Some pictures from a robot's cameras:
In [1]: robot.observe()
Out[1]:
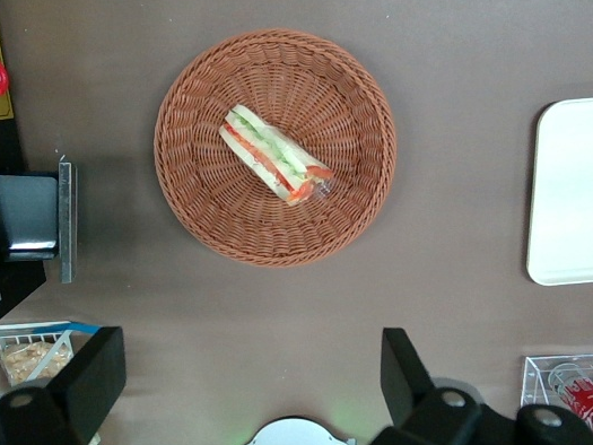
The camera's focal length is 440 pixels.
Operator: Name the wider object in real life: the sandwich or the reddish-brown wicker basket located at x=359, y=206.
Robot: reddish-brown wicker basket
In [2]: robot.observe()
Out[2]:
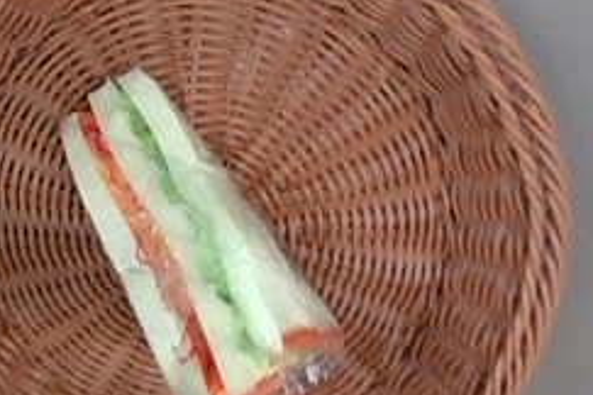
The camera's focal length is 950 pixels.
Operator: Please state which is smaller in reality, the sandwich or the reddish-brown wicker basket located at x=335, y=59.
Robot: sandwich
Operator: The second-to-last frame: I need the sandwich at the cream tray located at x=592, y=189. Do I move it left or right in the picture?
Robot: right
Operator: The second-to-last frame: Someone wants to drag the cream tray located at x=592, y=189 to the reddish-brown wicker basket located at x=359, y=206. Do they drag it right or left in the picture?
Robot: left
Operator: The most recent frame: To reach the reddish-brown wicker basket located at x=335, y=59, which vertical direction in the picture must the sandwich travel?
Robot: up
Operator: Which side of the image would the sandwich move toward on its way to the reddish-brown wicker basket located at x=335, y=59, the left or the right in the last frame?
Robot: right
